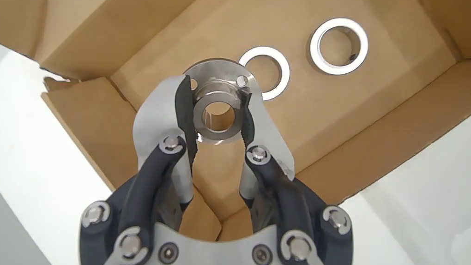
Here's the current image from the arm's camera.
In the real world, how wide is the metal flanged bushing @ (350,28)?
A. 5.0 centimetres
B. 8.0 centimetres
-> A.
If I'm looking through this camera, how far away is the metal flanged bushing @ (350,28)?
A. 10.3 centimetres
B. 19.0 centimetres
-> B.
